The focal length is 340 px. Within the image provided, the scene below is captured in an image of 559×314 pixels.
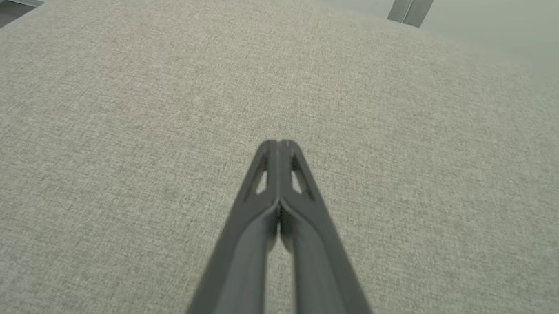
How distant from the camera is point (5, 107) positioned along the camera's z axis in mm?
199

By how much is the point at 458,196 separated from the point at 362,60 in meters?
0.146

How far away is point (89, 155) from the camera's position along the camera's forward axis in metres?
0.185

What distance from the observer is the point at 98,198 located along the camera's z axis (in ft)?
0.558

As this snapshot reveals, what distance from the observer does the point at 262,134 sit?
0.216 metres

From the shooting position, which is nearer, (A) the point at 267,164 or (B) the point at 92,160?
(A) the point at 267,164

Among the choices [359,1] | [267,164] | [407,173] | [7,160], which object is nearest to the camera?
[267,164]

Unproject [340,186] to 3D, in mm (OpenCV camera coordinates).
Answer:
(36, 17, 201)

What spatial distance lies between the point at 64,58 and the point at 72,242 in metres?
0.155

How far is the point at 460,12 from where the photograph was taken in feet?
2.186

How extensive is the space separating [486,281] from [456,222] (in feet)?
0.110

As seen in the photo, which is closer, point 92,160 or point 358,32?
point 92,160

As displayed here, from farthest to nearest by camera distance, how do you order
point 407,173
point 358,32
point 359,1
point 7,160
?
point 359,1
point 358,32
point 407,173
point 7,160

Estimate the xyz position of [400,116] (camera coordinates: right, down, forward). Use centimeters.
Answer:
(9.1, -3.2, 25.4)

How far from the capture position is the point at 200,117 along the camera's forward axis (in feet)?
0.713

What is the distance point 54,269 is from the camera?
14.7 centimetres

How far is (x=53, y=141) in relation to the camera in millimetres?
187

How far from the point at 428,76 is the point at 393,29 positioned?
4.05 inches

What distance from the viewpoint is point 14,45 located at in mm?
248

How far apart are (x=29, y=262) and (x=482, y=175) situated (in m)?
0.261

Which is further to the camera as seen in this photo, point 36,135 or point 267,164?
point 36,135

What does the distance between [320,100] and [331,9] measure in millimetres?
197

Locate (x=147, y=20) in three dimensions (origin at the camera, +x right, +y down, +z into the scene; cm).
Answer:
(-11.8, -12.4, 29.2)
